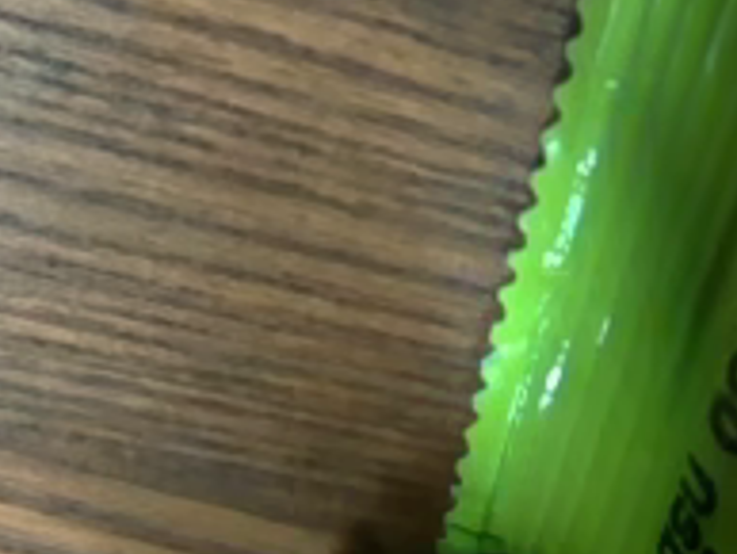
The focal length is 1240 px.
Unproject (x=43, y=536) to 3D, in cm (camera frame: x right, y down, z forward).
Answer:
(-2.4, 1.9, 9.4)

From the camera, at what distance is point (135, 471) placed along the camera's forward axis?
0.299ft

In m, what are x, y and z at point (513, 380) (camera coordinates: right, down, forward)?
(0.010, 0.007, 0.085)

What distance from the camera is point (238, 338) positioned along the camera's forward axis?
8.5 centimetres

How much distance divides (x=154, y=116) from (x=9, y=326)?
1.9 centimetres

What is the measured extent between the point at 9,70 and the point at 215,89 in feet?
0.04

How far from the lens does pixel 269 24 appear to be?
0.07 meters

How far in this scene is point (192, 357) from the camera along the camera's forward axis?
3.36 inches

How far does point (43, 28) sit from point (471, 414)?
40mm

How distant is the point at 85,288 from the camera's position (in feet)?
0.27

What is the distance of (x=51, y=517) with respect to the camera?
0.09 meters

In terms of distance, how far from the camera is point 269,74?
0.07 meters

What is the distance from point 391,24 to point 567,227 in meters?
0.02

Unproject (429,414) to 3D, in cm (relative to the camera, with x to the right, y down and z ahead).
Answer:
(0.4, 1.0, 8.9)

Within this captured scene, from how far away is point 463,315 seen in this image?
84 mm

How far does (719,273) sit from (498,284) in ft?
0.05

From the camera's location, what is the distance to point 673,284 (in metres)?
0.07
